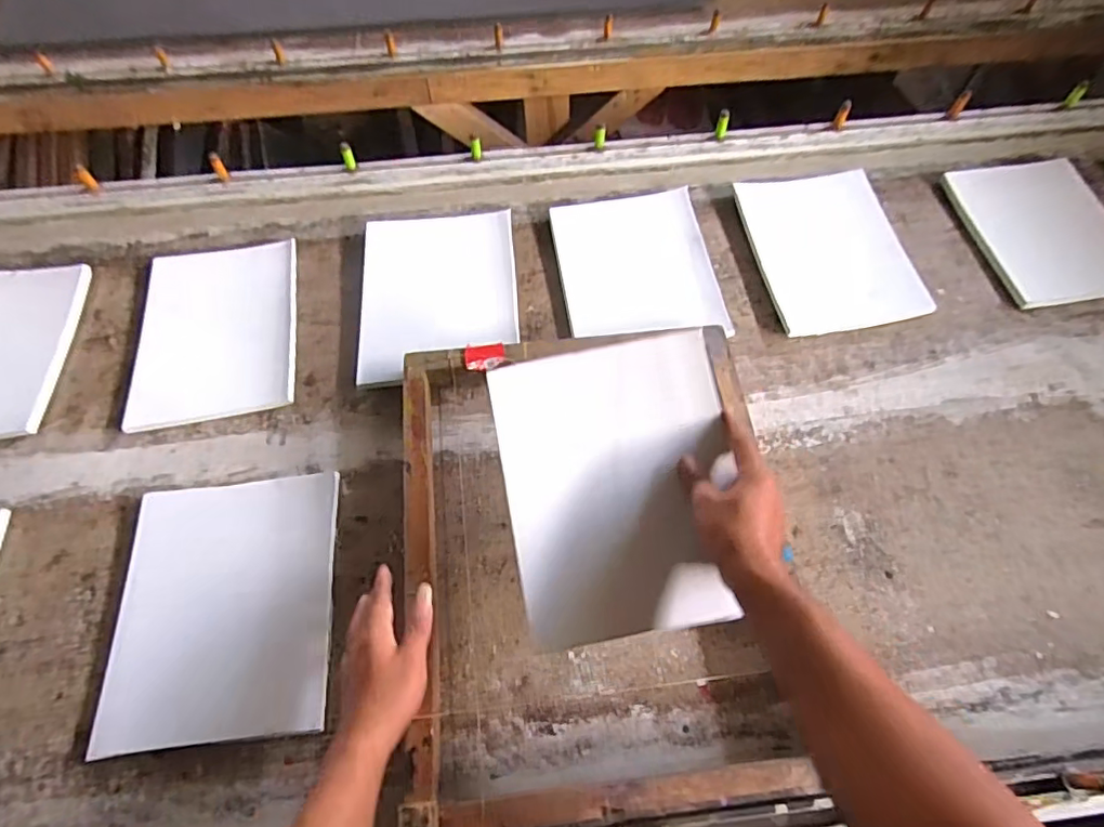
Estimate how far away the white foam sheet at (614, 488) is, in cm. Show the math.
Endpoints: (596, 346), (646, 630)
Real span ≈ 27.2 cm
Span in pixels = √((646 - 596)² + (630 - 346)²) = 288 px
Focal length ≈ 600 px
Distance = focal length · real span / span in pixels = 600 · 27.2 / 288 = 56.7 cm
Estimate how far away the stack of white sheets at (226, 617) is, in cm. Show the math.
Endpoints: (212, 486), (212, 744)
Real span ≈ 28.2 cm
Span in pixels = 744 - 486 = 258 px
Distance = focal length · real span / span in pixels = 600 · 28.2 / 258 = 65.6 cm
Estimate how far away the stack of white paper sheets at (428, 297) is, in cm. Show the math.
Endpoints: (399, 220), (399, 382)
Real span ≈ 22.8 cm
Span in pixels = 382 - 220 = 162 px
Distance = focal length · real span / span in pixels = 600 · 22.8 / 162 = 84.4 cm
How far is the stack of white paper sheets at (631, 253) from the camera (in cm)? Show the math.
Endpoints: (550, 209), (734, 333)
Real span ≈ 31.6 cm
Span in pixels = √((734 - 550)² + (333 - 209)²) = 222 px
Distance = focal length · real span / span in pixels = 600 · 31.6 / 222 = 85.4 cm
